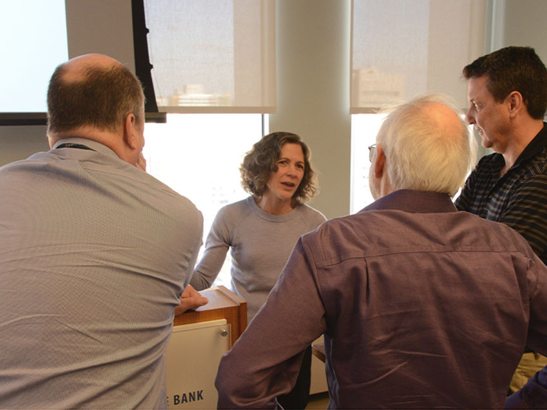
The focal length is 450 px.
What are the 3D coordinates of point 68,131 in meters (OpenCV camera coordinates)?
(-0.51, -0.18, 1.11)

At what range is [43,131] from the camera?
2.48 m

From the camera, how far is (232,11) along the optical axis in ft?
9.12

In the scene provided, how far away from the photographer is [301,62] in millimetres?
3032

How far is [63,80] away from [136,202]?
1.30 feet

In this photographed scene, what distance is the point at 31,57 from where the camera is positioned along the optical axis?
230 centimetres

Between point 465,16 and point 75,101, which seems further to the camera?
point 465,16

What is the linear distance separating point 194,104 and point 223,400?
6.87 ft

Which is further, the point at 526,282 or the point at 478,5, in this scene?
the point at 478,5

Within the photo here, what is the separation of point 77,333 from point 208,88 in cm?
211

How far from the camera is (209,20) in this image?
273 centimetres

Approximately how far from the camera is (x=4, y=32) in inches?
87.7

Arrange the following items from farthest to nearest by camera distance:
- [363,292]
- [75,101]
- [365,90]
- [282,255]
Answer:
[365,90] → [282,255] → [75,101] → [363,292]

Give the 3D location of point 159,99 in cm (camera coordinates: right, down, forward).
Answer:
(-67, -62, 263)

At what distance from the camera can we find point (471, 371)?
937 millimetres

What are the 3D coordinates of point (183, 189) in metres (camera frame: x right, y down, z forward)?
(-0.60, -0.10, 2.97)

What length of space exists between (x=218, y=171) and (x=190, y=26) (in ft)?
3.05

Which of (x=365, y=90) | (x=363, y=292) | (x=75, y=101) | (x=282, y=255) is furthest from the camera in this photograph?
(x=365, y=90)

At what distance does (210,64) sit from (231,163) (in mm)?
674

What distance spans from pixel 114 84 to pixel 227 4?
1874mm

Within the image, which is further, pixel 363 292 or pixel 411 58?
pixel 411 58

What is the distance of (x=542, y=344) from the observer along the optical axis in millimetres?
1034

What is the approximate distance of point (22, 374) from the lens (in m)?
0.87
